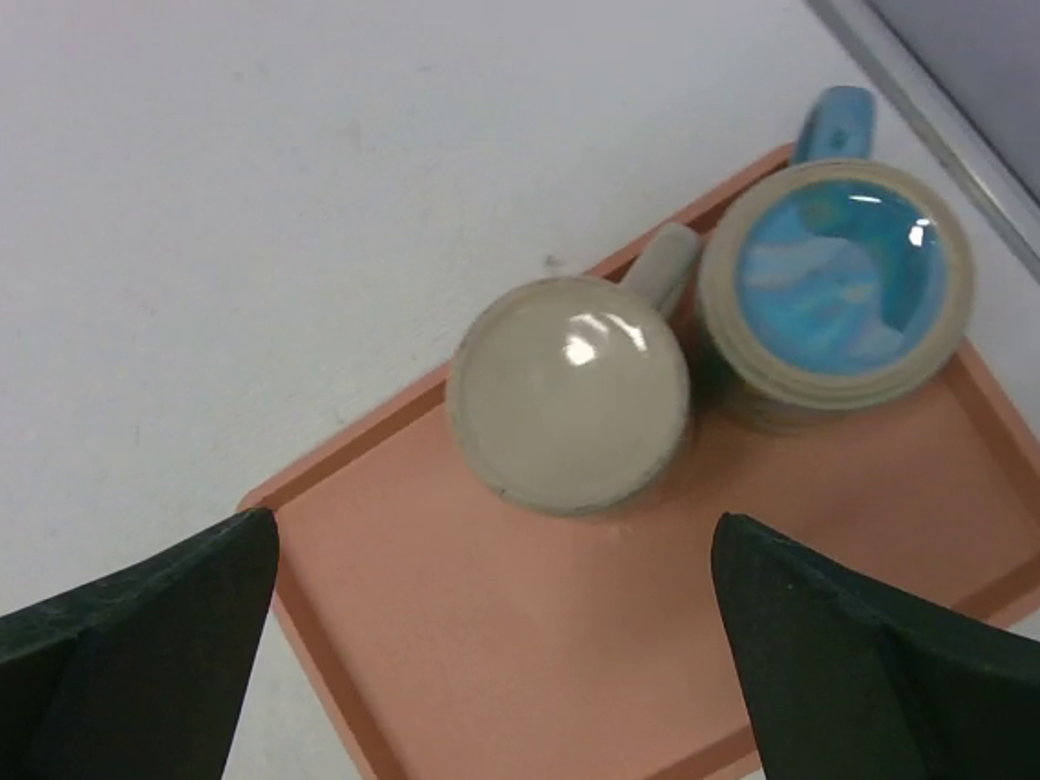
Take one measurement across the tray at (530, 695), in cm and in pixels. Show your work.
Real span ≈ 33.5 cm
Edge pixels: (330, 715), (980, 360)
Span in pixels = √((980 - 330)² + (715 - 360)²) = 741 px
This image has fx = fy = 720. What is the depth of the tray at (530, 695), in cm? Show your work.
Depth = focal length · real span / span in pixels = 720 · 33.5 / 741 = 32.6 cm
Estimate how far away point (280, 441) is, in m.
0.407
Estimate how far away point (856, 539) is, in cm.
32.6
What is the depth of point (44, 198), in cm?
45.6
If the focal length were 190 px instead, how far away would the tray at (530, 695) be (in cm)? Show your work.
Depth = focal length · real span / span in pixels = 190 · 33.5 / 741 = 8.6 cm
